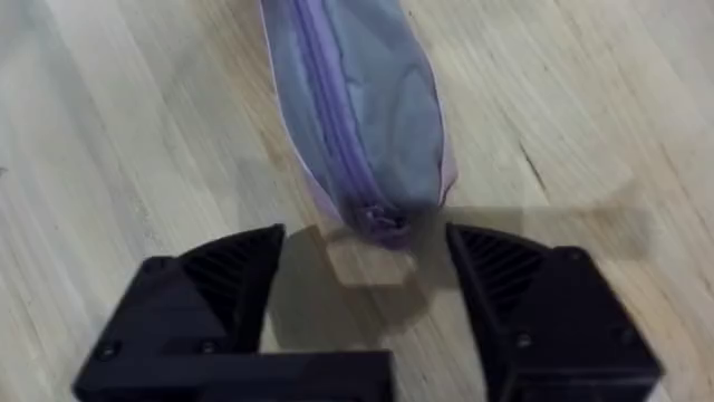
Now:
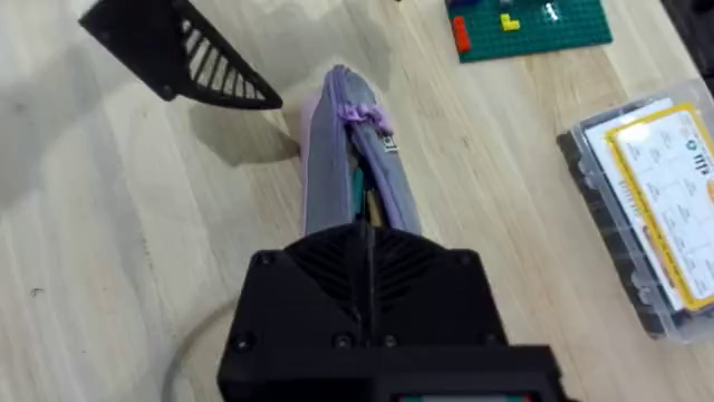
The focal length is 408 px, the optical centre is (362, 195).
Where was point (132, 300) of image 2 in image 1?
[90, 167]
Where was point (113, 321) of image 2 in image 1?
[76, 191]
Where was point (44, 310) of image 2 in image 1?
[10, 188]
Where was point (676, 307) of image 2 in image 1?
out of view
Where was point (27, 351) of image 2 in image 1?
[3, 230]
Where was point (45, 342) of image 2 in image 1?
[17, 219]
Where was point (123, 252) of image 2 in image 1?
[73, 115]
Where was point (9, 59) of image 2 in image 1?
out of view
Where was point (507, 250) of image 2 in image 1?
[559, 34]
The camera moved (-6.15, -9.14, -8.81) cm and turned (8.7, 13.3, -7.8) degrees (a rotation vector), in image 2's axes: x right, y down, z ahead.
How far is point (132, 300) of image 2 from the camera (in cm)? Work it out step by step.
In image 1: (90, 167)
Lens distortion: small
Corrected for the turn = (90, 167) rotated by (-8.7, -13.3, 7.8) degrees = (-69, 178)
Parallax in x = -69 - 132 = -201 px
Pixels from centre = -69 - 362 = -431 px
Depth = (focal length · move right - pixels from centre · move ahead) / parallax = (408 · (-6.15) - (-431) · (-8.81)) / (-201) = (-2509.2 - 3797.11) / (-201) = -6306.31 / (-201) = 31.4 cm
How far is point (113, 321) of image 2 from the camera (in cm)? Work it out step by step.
In image 1: (76, 191)
Lens distortion: small
Corrected for the turn = (76, 191) rotated by (-8.7, -13.3, 7.8) degrees = (-98, 204)
Parallax in x = -98 - 113 = -211 px
Pixels from centre = -98 - 362 = -460 px
Depth = (focal length · move right - pixels from centre · move ahead) / parallax = (408 · (-6.15) - (-460) · (-8.81)) / (-211) = (-2509.2 - 4052.6) / (-211) = -6561.8 / (-211) = 31.1 cm
